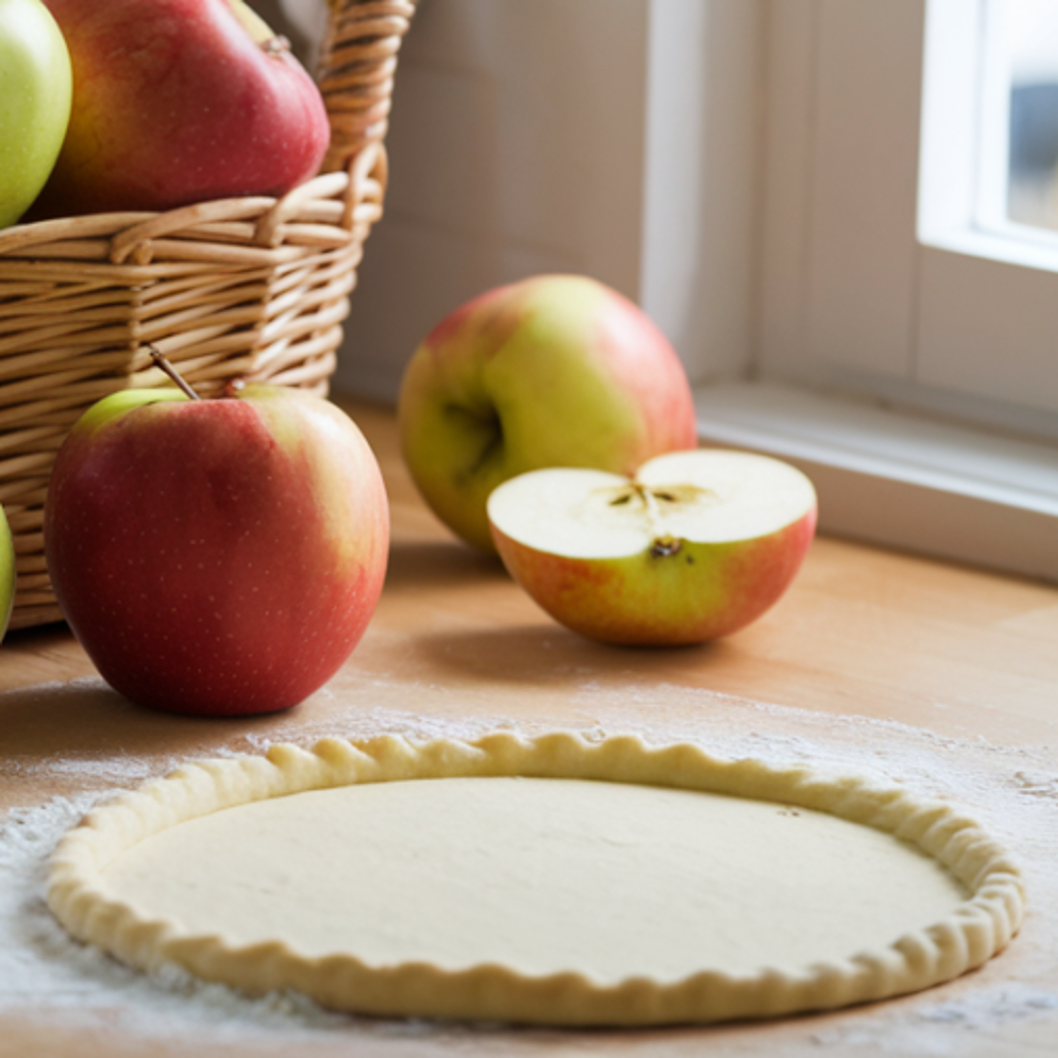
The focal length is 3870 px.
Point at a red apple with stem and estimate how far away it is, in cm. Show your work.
Position in the image: (216, 542)
Edge pixels: (53, 473), (371, 607)
Size in the image = sqrt((371 - 53)**2 + (607 - 473)**2) = 345 px
Physical size ~ 7.7 cm
Distance = focal length * physical size / size in the image = 3870 * 7.7 / 345 = 86.4 cm
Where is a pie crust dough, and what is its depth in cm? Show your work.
Position in the image: (536, 881)
Edge pixels: (47, 872), (1023, 898)
Size in the image = sqrt((1023 - 47)**2 + (898 - 872)**2) = 976 px
Physical size ~ 20.2 cm
Distance = focal length * physical size / size in the image = 3870 * 20.2 / 976 = 80.1 cm
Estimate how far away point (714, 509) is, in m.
0.94
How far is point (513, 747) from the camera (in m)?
0.86
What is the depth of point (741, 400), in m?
1.09
